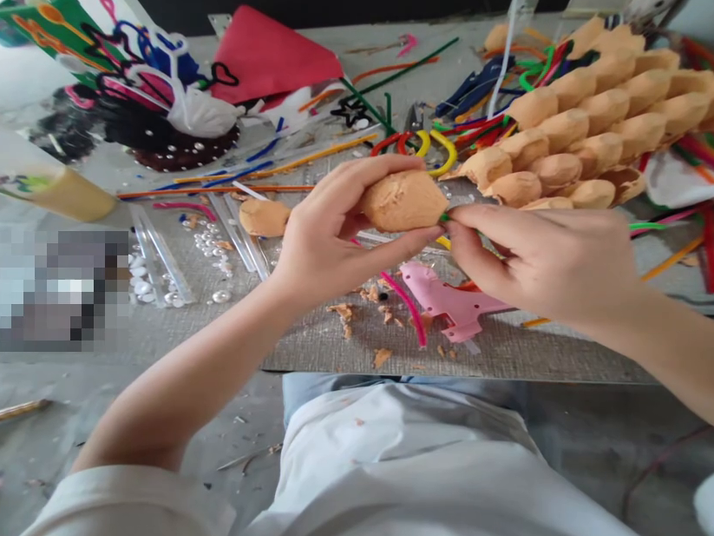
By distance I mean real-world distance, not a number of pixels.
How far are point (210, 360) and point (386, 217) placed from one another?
7.04 inches

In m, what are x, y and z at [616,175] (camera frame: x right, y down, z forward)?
(0.288, -0.135, 0.290)

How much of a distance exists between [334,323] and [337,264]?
0.125 m

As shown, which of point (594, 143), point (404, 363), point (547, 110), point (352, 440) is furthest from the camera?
point (352, 440)

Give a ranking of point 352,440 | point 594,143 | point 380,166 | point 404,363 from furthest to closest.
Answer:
point 352,440 → point 594,143 → point 404,363 → point 380,166

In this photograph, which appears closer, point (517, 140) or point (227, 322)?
point (227, 322)

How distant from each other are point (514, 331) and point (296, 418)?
41.5 centimetres

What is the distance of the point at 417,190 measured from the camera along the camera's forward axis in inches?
5.86

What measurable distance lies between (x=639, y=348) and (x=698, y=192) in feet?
0.848

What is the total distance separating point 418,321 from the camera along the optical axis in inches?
9.33

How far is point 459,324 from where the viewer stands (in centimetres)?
22.8

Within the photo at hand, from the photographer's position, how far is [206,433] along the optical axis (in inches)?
40.86

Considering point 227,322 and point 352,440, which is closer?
point 227,322

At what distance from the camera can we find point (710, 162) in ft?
0.893

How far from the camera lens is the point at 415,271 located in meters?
0.256

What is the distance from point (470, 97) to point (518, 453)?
0.598m

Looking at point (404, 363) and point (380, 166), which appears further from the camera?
point (404, 363)

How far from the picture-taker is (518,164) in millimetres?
300

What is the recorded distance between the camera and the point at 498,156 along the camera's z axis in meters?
0.280

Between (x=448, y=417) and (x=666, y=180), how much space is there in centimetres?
46.1

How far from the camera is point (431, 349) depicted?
9.49 inches

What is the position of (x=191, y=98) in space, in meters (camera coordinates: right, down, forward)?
(-0.203, -0.277, 0.356)

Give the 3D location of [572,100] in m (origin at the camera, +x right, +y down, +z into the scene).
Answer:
(0.242, -0.249, 0.299)
